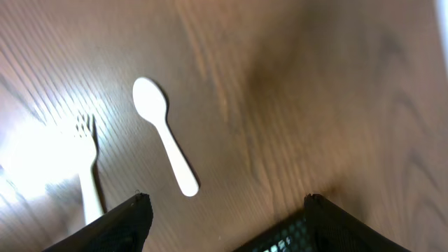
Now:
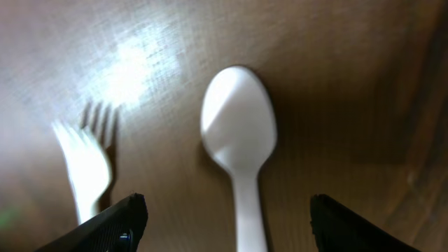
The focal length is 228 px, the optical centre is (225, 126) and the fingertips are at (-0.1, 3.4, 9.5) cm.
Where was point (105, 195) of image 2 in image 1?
[94, 165]
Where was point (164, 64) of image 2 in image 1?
[111, 86]
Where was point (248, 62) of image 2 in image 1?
[146, 74]
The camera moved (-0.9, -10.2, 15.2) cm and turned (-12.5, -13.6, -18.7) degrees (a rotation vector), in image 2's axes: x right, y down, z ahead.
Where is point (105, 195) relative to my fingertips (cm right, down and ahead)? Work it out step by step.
Match in image 1: (94, 165)
Lens distortion: small
With the camera's turn undone = (94, 165) rotated by (12.5, 13.6, 18.7) degrees = (160, 83)
Disparity in y = 83 − 195 = -112 px
Pixels from centre = 83 − 126 = -43 px
Depth = (focal length × move down − pixels from centre × move ahead) / disparity = (228 × (-10.2) − (-43) × 15.2) / (-112) = (-2325.6 − (-653.6)) / (-112) = -1672 / (-112) = 14.9 cm
Right of the camera = (x − centre x) × depth / focal length = (105 − 225) × 14.9 / 228 = -7.8 cm
Down from the camera = (y − centre y) × depth / focal length = (195 − 126) × 14.9 / 228 = 4.5 cm
From the fingertips = (right, down, depth) − fingertips = (-7.8, 4.5, 14.9) − (-0.1, 3.4, 9.5) = (-7.7, 1.1, 5.4) cm
Between the fingers? no
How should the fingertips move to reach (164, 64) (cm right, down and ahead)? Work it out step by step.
Match in image 1: (111, 86)
Lens distortion: small
With the camera's turn undone = (111, 86) rotated by (12.5, 13.6, 18.7) degrees = (192, 11)
Disparity in y = 11 − 64 = -53 px
Pixels from centre = 11 − 126 = -115 px
Depth = (focal length × move down − pixels from centre × move ahead) / disparity = (228 × (-10.2) − (-115) × 15.2) / (-53) = (-2325.6 − (-1748)) / (-53) = -577.6 / (-53) = 10.9 cm
Right of the camera = (x − centre x) × depth / focal length = (164 − 225) × 10.9 / 228 = -2.9 cm
Down from the camera = (y − centre y) × depth / focal length = (64 − 126) × 10.9 / 228 = -3.0 cm
From the fingertips = (right, down, depth) − fingertips = (-2.9, -3.0, 10.9) − (-0.1, 3.4, 9.5) = (-2.8, -6.4, 1.4) cm
Between the fingers? no
